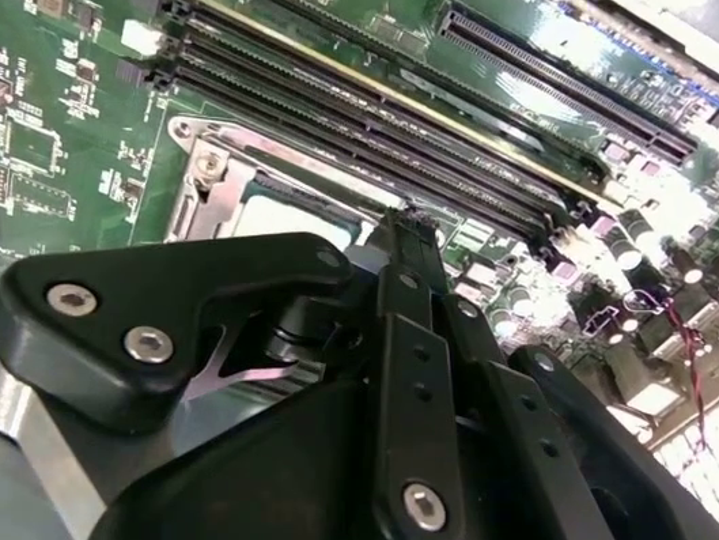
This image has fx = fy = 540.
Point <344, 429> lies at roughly 7.9 centimeters from the camera.
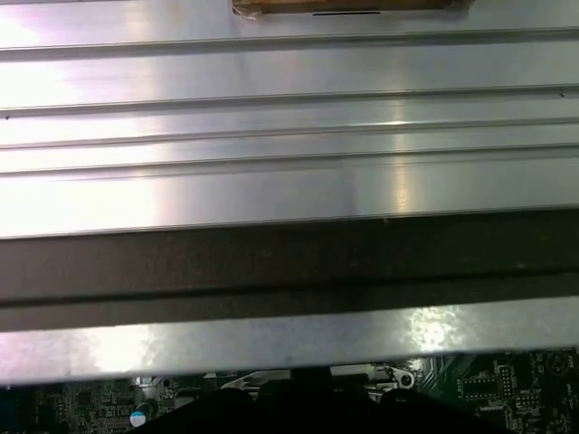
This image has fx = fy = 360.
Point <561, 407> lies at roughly 19.1 centimeters from the camera.
